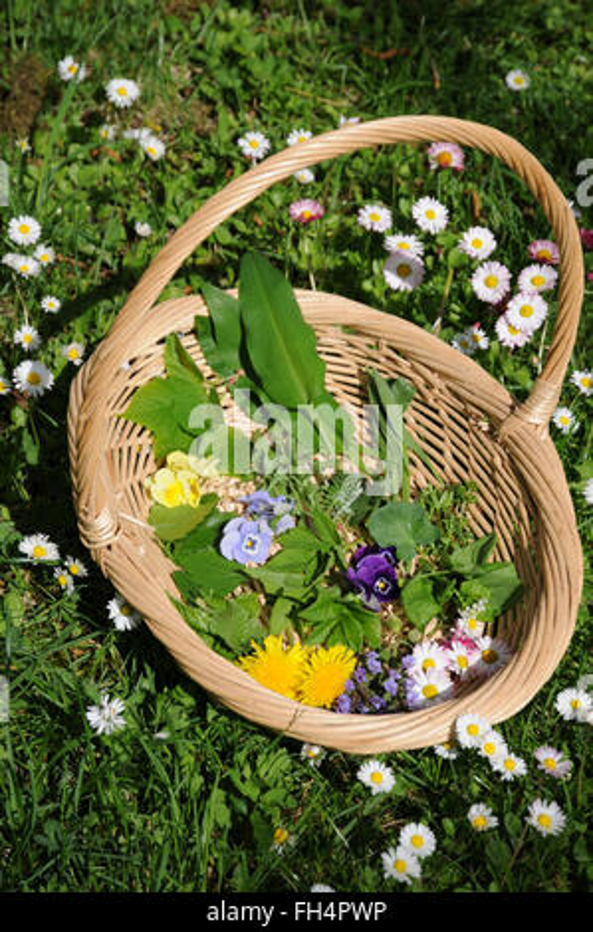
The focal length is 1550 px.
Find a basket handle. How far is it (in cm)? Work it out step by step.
Location: (385, 137)
Edge pixels: (207, 201), (580, 244)
Size in the image = √((580 − 207)² + (244 − 201)²) = 375 px
Actual size ≈ 22.1 cm
Distance = focal length × actual size ÷ size in the image = 1550 × 22.1 ÷ 375 = 91.3 cm
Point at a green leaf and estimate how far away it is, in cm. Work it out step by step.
Location: (278, 336)
Edge pixels: (248, 254), (302, 403)
Size in the image = √((302 − 248)² + (403 − 254)²) = 158 px
Actual size ≈ 10.2 cm
Distance = focal length × actual size ÷ size in the image = 1550 × 10.2 ÷ 158 = 100.1 cm
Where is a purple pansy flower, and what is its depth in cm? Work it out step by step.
Location: (373, 576)
Edge pixels: (369, 546), (379, 607)
Size in the image = √((379 − 369)² + (607 − 546)²) = 62 px
Actual size ≈ 4.0 cm
Distance = focal length × actual size ÷ size in the image = 1550 × 4.0 ÷ 62 = 100.0 cm
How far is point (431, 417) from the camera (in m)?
1.05
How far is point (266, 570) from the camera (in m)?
0.99
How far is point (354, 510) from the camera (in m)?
1.04
